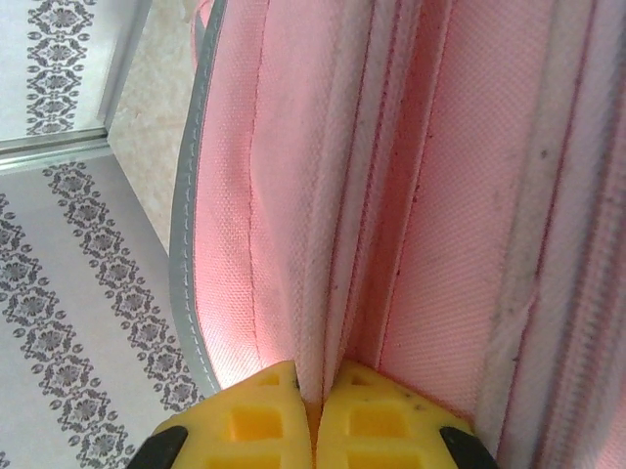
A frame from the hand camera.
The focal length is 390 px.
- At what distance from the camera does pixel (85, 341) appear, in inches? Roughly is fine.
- 24 inches
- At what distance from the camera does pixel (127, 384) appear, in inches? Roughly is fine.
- 25 inches
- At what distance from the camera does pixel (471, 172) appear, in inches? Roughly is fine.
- 2 inches
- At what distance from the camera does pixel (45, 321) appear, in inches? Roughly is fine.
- 23 inches
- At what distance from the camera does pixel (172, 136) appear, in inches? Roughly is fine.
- 20 inches
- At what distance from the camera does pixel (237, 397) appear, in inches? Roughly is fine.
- 3 inches
